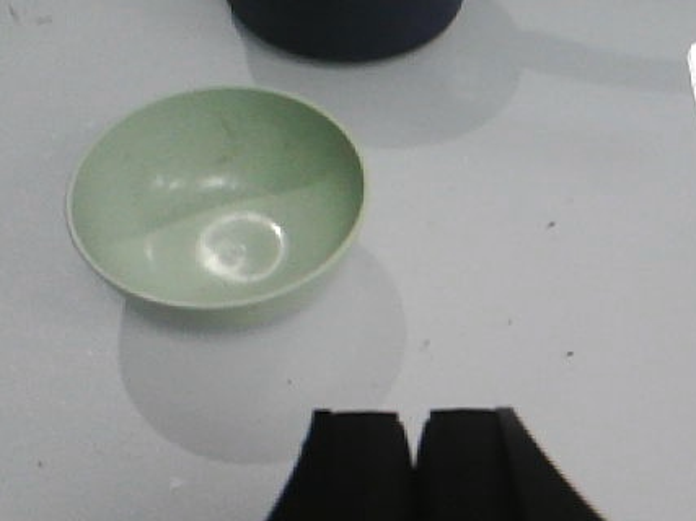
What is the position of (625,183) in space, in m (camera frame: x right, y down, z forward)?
(0.156, -0.044, 0.439)

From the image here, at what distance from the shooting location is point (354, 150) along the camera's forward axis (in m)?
0.39

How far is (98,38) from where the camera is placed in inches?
20.58

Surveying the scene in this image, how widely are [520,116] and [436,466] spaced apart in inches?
15.76

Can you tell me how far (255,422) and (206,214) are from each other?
0.417 feet

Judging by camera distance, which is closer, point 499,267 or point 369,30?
point 499,267

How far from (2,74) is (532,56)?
0.33 metres

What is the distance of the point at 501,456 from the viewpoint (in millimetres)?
101

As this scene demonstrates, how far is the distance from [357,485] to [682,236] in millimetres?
370

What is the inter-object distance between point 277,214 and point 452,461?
1.116 feet

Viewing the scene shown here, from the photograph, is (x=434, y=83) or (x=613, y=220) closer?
(x=613, y=220)

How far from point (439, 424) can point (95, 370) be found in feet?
1.00

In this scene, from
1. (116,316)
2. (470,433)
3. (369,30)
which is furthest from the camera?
(369,30)

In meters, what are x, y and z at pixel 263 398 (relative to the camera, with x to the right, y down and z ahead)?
(-0.039, 0.063, 0.370)

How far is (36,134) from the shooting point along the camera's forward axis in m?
0.48

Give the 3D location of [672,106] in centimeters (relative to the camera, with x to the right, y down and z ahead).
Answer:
(19.7, -9.4, 47.4)

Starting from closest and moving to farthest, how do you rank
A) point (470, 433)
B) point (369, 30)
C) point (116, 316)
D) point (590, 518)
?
point (590, 518), point (470, 433), point (116, 316), point (369, 30)

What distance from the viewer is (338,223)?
0.41 meters

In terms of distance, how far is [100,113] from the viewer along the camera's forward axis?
0.48m

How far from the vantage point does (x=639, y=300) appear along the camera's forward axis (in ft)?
1.29

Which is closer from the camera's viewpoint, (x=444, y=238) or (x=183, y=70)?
(x=444, y=238)

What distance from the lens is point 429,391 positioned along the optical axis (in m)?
0.37

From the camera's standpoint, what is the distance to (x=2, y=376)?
384 millimetres
